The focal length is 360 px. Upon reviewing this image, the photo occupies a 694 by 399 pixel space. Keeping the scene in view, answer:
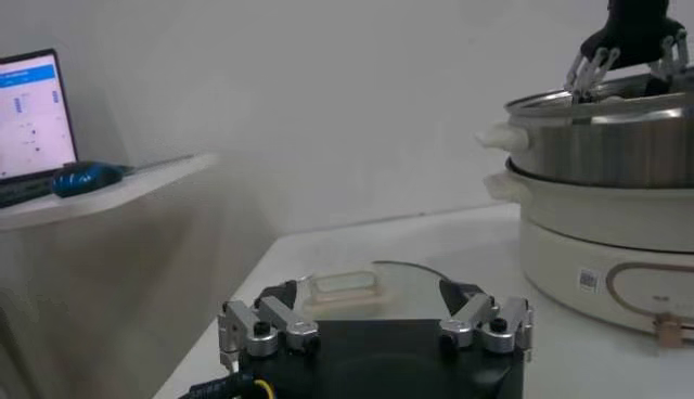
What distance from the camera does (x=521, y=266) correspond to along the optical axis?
0.490 metres

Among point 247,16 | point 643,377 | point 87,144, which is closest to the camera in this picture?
point 643,377

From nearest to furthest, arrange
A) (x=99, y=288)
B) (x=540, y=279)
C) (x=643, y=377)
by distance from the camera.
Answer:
(x=643, y=377) → (x=540, y=279) → (x=99, y=288)

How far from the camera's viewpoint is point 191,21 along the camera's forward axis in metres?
0.713

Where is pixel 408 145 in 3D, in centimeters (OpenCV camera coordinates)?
(12.4, -12.1, 72.7)

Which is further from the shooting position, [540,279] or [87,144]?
[87,144]

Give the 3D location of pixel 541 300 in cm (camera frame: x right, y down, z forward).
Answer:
(22.4, 11.0, 40.9)

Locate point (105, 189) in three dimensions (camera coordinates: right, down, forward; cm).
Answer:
(-31.5, -2.1, 46.3)

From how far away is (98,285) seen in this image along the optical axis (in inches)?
36.77

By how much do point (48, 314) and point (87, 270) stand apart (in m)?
0.214

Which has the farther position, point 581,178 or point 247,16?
point 247,16

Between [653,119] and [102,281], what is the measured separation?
1.125 metres

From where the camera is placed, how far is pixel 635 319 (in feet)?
1.051

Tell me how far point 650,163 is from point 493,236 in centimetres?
32.8

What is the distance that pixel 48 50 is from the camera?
2.357ft

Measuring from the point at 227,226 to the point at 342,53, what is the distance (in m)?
0.458

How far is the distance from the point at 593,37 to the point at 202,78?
2.225 feet

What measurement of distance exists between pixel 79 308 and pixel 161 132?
0.570 m

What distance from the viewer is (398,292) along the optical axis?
48.4 centimetres

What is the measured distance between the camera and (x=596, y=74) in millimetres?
391

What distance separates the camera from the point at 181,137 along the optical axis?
0.786 m

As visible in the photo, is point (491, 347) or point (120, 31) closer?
point (491, 347)

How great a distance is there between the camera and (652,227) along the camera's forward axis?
0.294 m
